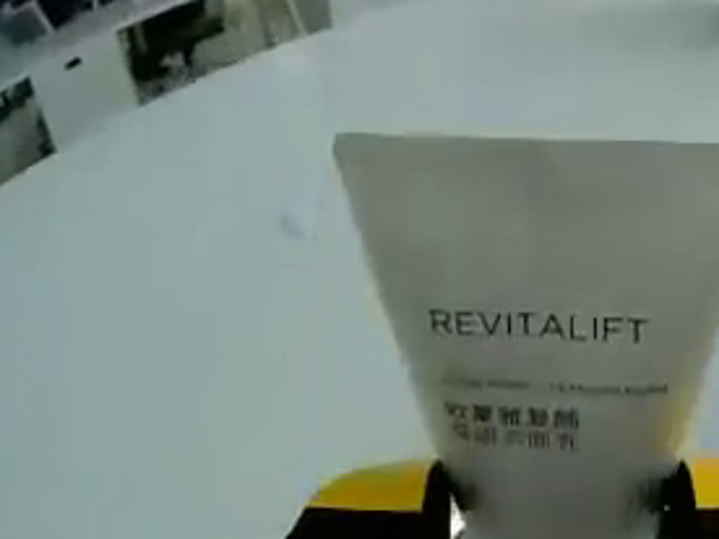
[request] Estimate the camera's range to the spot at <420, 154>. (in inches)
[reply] 3.0
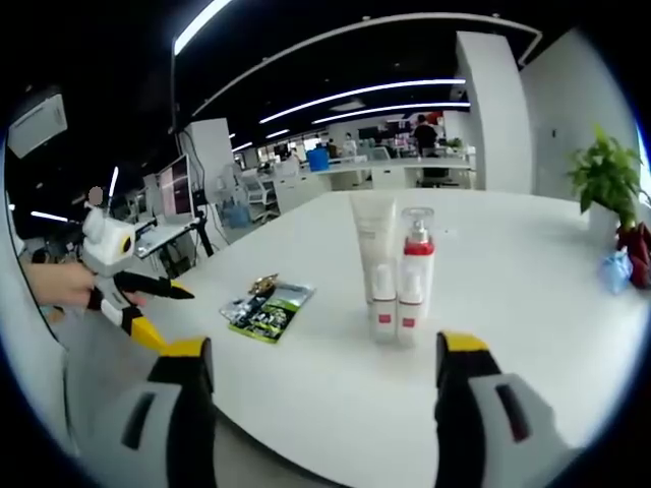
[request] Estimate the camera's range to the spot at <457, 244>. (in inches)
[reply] 17.6
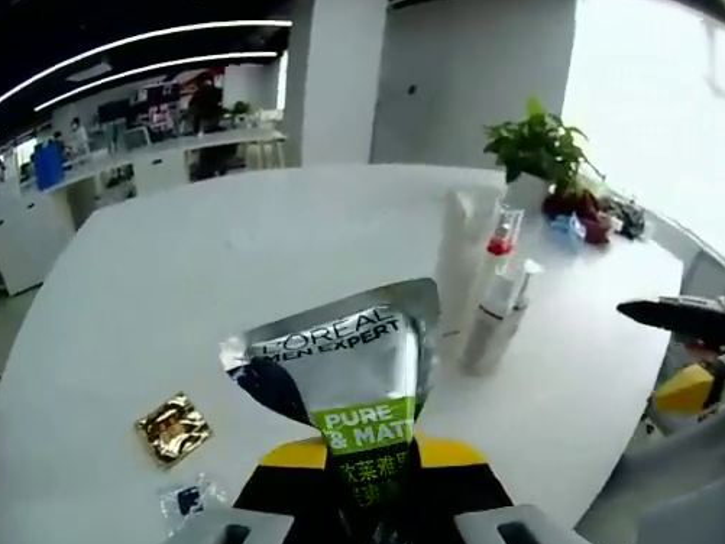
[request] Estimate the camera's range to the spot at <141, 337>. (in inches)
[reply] 11.6
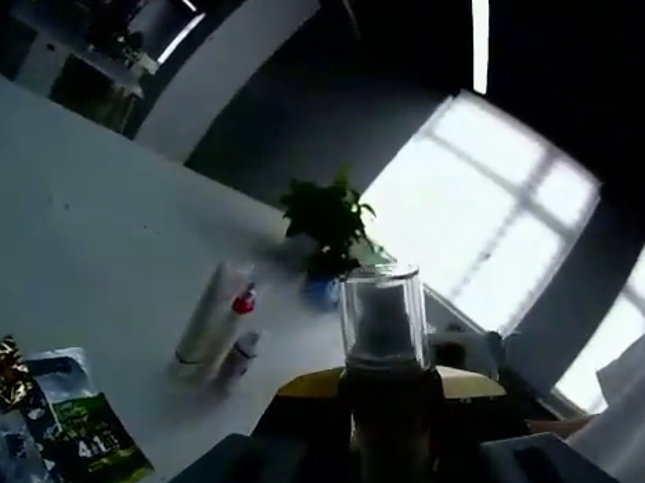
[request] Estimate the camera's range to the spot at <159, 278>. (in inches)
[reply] 18.6
